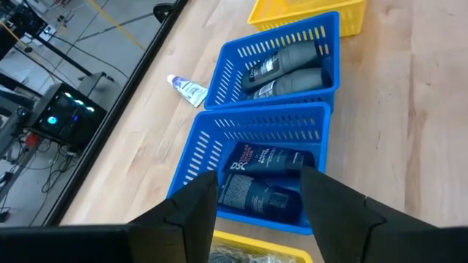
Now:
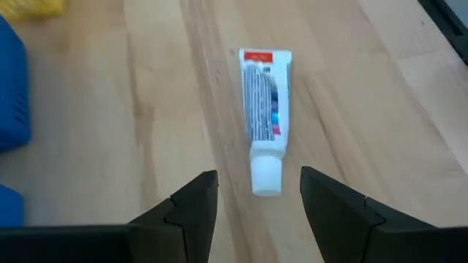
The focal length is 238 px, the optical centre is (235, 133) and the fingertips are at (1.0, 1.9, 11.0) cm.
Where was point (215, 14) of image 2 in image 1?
out of view
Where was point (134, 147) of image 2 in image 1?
[405, 137]
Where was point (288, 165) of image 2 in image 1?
out of view
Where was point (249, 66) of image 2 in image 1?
out of view
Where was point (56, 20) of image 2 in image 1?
[352, 40]
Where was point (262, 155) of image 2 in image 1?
out of view
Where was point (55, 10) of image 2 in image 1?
[354, 34]
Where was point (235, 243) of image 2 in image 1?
out of view
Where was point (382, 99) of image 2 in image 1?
out of view
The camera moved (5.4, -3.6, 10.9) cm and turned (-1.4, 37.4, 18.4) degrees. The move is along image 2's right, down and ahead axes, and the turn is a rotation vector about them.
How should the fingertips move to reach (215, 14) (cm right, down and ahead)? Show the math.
Match in image 1: out of view, so can't triangulate
Estimated depth ≈ 19.4 cm
Right of the camera = (x - centre x) · depth / focal length = (215 - 235) · 19.4 / 238 = -1.6 cm
Down from the camera = (y - centre y) · depth / focal length = (14 - 133) · 19.4 / 238 = -9.7 cm
Offset = (right, down, depth) - fingertips = (-1.6, -9.7, 19.4) - (1.0, 1.9, 11.0) = (-2.6, -11.6, 8.4) cm
Between the fingers? no
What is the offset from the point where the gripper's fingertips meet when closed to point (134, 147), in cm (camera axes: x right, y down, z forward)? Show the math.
Match in image 1: (405, 137)
Lens distortion: small
With the camera's turn undone = (405, 137) rotated by (1.4, -37.4, -18.4) degrees = (223, 109)
Parallax in x = 223 - 134 = 89 px
Pixels from centre = 223 - 235 = -12 px
Depth = (focal length · move right - pixels from centre · move ahead) / parallax = (238 · 5.4 - (-12) · 10.9) / 89 = (1285.2 - (-130.8)) / 89 = 1416 / 89 = 15.9 cm
Right of the camera = (x - centre x) · depth / focal length = (134 - 235) · 15.9 / 238 = -6.7 cm
Down from the camera = (y - centre y) · depth / focal length = (147 - 133) · 15.9 / 238 = 0.9 cm
Offset = (right, down, depth) - fingertips = (-6.7, 0.9, 15.9) - (1.0, 1.9, 11.0) = (-7.7, -1.0, 4.9) cm
Between the fingers? no
